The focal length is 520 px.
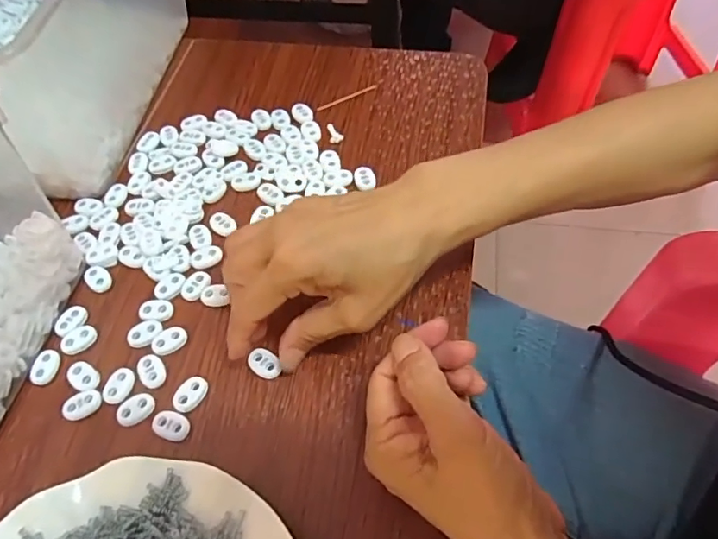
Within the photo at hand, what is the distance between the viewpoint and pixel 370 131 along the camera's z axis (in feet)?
1.435

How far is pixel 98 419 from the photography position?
0.312m

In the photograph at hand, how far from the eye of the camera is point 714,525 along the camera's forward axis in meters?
0.355

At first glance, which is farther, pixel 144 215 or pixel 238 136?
pixel 238 136

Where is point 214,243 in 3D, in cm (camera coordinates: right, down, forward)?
(-10.4, -1.9, 37.4)

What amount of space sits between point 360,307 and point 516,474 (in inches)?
4.41

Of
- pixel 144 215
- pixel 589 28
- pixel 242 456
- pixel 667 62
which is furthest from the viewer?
pixel 667 62

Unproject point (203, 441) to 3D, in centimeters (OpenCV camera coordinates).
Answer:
(-9.1, 10.0, 30.2)

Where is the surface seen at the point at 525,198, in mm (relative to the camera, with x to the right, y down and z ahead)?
(94, -40, 297)

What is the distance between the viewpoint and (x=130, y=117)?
44.1cm

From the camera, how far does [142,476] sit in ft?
0.890

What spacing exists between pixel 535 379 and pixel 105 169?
0.384m

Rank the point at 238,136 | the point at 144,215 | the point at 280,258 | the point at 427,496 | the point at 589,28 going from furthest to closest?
1. the point at 589,28
2. the point at 238,136
3. the point at 144,215
4. the point at 280,258
5. the point at 427,496

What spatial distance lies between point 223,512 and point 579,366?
30.2cm

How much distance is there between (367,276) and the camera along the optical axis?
277mm

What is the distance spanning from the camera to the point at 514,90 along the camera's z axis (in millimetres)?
968

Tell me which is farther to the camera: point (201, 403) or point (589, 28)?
point (589, 28)

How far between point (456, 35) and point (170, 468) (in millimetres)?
1169

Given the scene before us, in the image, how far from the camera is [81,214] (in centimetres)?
39.4

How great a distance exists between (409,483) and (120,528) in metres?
0.148

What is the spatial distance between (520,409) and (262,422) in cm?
22.6

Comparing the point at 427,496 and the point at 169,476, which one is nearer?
the point at 427,496

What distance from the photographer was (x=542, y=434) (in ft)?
1.396
